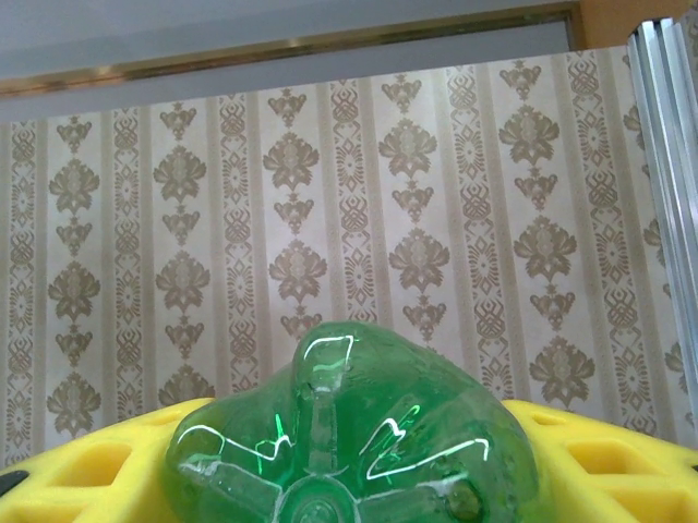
Say the depth of the spot at <233, 110>. Give it in cm. Roughly is fine.

53 cm

Estimate the camera's range to the spot at <584, 62>. Give it in cm. Roughly is fine.

50 cm

How far would I have to move to get from the spot at <584, 62> to the spot at <175, 287> in a straight line? Give it in cm. Roughly is fine.

56 cm

How far does the spot at <171, 154> lie from the point of view of this shot? Give it in cm. Roughly is fine.

53 cm

In this photo, does the spot at <470, 205> lie less than 90 cm from the point the shot was taken from? (Y/N)

Y

Could you tell me how far apart the spot at <171, 154> and the spot at <48, 163> really are? Give it in cm. Roughly is fine.

17 cm

